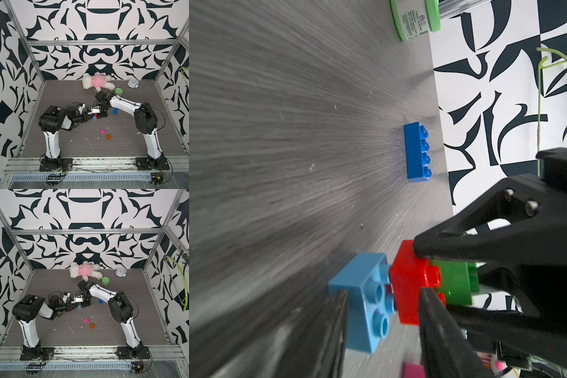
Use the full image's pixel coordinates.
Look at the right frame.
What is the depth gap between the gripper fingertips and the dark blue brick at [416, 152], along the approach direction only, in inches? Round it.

7 in

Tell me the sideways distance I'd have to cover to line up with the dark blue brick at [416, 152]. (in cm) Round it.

4 cm to the right

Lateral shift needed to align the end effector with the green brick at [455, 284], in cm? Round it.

4 cm to the right

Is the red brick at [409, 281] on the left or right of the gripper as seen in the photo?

right

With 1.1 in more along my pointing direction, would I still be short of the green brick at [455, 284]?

no

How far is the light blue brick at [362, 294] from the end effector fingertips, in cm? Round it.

1 cm

